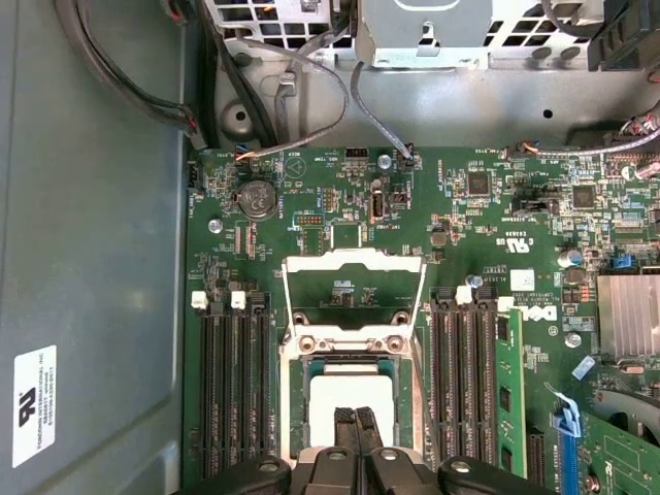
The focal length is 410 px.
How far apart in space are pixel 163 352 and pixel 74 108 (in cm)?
12.0

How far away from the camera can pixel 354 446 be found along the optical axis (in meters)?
0.125

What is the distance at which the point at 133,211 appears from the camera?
0.576ft

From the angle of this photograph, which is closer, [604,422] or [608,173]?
[604,422]

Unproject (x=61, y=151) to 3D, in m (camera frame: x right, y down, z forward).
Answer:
(-0.085, -0.032, 0.128)

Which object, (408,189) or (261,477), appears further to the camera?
(408,189)

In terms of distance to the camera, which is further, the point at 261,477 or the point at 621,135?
the point at 621,135

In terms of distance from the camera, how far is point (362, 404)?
0.205 meters

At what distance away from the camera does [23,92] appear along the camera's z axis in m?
0.113

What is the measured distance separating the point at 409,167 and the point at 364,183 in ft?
0.086

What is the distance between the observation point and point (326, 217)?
8.94 inches

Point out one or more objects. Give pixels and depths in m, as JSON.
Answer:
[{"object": "cpu cover", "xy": [353, 294], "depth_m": 0.224}]

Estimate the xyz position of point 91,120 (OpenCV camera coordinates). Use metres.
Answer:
(-0.086, -0.047, 0.144)

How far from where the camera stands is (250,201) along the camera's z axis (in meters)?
0.222

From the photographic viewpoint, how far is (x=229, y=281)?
8.87 inches

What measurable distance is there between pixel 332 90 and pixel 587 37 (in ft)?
0.446

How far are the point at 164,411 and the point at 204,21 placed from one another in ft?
0.718

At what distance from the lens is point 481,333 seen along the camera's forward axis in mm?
215
